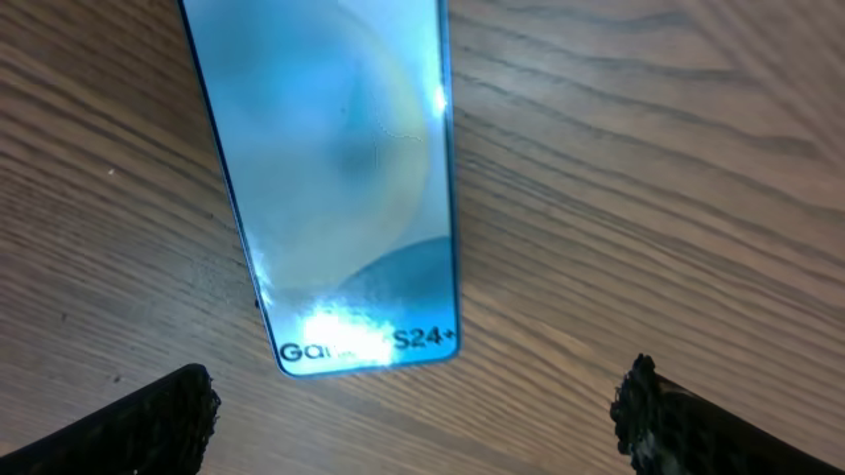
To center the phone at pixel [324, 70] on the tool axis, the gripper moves 2.8cm left and 6.1cm up.
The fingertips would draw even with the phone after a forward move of 6.2cm.
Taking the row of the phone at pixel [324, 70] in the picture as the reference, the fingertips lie below it.
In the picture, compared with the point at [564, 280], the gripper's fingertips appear lower.
